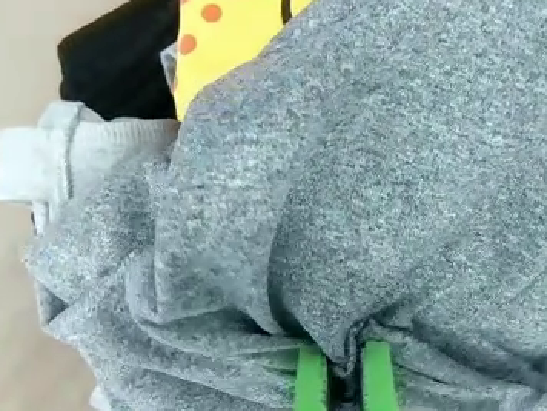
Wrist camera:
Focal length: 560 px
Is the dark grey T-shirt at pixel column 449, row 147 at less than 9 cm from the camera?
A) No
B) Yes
A)
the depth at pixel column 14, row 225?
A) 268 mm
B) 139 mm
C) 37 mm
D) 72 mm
A)
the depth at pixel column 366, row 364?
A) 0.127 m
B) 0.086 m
A)
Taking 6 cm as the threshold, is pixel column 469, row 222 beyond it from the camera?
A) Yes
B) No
A)
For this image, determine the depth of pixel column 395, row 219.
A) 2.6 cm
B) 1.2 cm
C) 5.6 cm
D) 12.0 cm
D)
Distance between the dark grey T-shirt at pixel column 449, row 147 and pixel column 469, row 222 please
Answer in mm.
19 mm
